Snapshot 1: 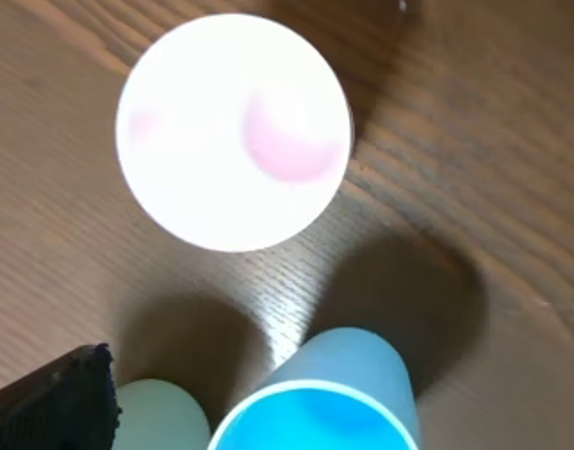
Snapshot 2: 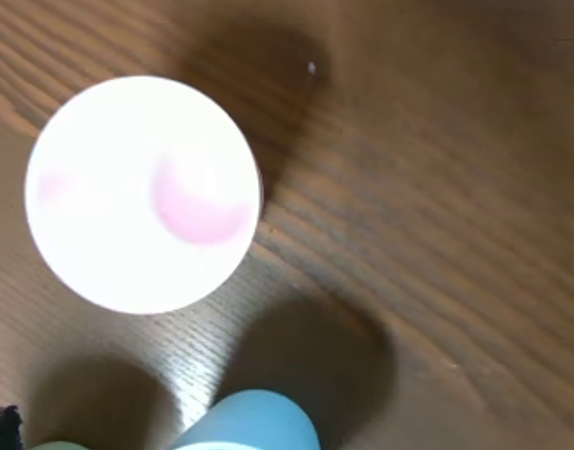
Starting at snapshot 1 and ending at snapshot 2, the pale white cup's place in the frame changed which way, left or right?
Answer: left
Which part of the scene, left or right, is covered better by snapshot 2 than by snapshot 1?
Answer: right
